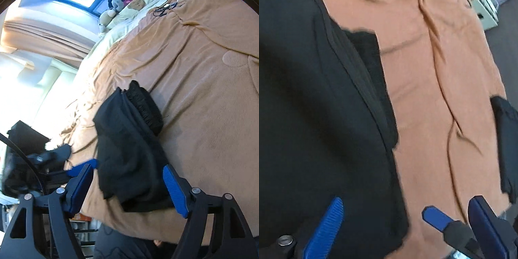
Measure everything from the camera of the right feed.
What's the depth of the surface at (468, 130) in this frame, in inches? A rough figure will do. approx. 15 inches
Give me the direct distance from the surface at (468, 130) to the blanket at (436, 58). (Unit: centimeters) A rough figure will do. approx. 15 centimeters
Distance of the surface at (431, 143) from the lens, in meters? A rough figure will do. approx. 0.30 meters
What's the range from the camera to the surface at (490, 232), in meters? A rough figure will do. approx. 0.07 meters
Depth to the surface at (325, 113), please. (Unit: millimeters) approx. 144 millimeters
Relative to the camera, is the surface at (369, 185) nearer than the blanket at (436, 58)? yes
